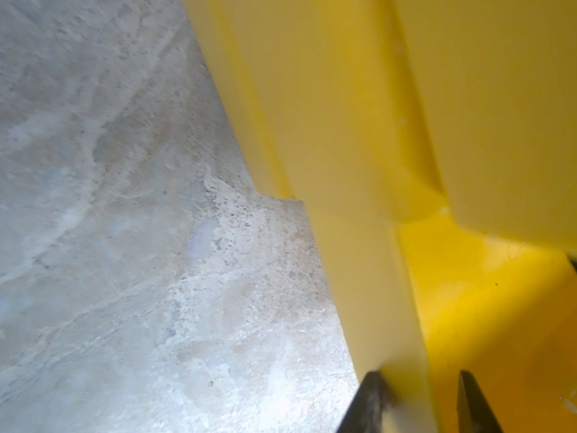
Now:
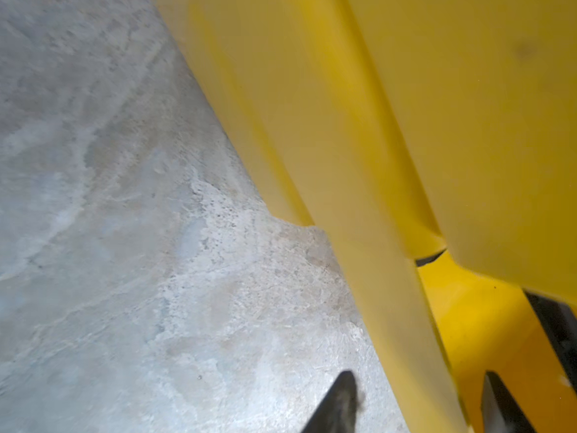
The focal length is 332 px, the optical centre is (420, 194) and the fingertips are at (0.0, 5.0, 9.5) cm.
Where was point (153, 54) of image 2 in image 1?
[166, 42]
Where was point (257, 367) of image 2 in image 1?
[269, 373]
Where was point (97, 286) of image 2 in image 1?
[106, 287]
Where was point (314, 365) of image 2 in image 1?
[328, 371]
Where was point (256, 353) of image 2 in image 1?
[269, 358]
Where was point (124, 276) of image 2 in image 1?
[134, 277]
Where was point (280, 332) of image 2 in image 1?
[294, 337]
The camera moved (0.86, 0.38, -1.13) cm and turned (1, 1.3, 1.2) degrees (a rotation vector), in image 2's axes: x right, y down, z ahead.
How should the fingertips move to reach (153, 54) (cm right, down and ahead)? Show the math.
Match in image 1: (166, 42)
Lens distortion: small
Without the rotation = (166, 42) rotated by (-1, -1.3, -1.2) degrees = (153, 52)
Disparity in y = 52 - 54 = -2 px, too small to triangulate
Depth: about 15.6 cm
Right of the camera: about -12.6 cm
Down from the camera: about -6.2 cm
Offset = (right, down, depth) - fingertips = (-12.6, -6.2, 15.6) - (0.0, 5.0, 9.5) = (-12.6, -11.2, 6.1) cm
Would the fingertips close on that exact spot? no
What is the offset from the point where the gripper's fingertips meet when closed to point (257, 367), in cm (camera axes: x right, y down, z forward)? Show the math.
Match in image 1: (269, 373)
Lens distortion: small
Without the rotation = (269, 373) rotated by (-1, -1.3, -1.2) degrees = (262, 386)
Disparity in y = 386 - 367 = 19 px
Pixels from centre = 386 - 194 = 192 px
Depth = (focal length * move down - pixels from centre * move ahead) / disparity = (332 * 0.38 - 192 * (-1.13)) / 19 = (126.16 - (-216.96)) / 19 = 343.12 / 19 = 18.1 cm
Right of the camera: about -8.9 cm
Down from the camera: about 8.8 cm
Offset = (right, down, depth) - fingertips = (-8.9, 8.8, 18.1) - (0.0, 5.0, 9.5) = (-8.9, 3.8, 8.6) cm
Would the fingertips close on that exact spot? no
